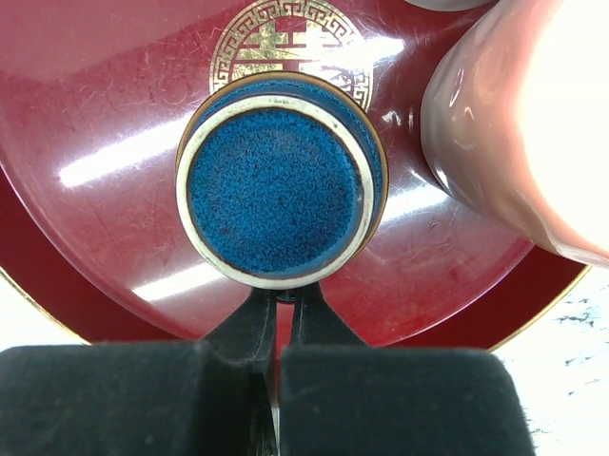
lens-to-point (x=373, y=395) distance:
3.1 centimeters.
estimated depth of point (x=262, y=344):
7.8 centimeters.
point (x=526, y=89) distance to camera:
7.8 centimeters.
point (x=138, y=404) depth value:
3.1 centimeters.
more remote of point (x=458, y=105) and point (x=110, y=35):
Point (x=110, y=35).
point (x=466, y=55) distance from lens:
10.7 centimeters.
